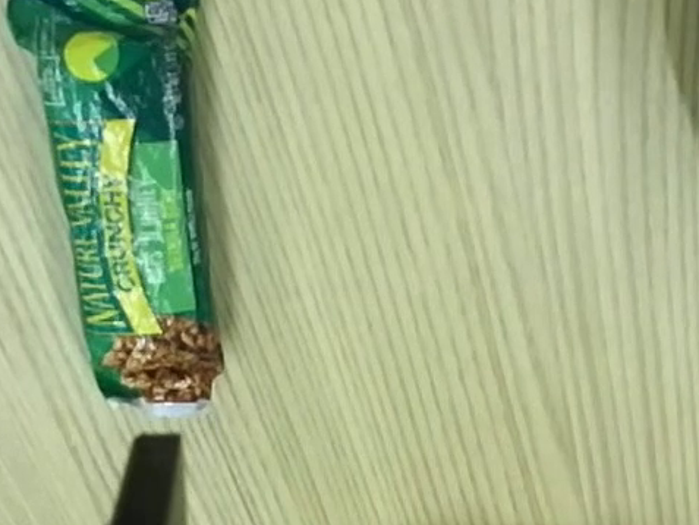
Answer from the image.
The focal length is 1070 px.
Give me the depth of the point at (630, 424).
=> 386 mm
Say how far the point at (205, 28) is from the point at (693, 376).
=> 205 mm
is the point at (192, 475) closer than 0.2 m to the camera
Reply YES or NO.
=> NO
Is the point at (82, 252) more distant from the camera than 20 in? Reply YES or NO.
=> NO
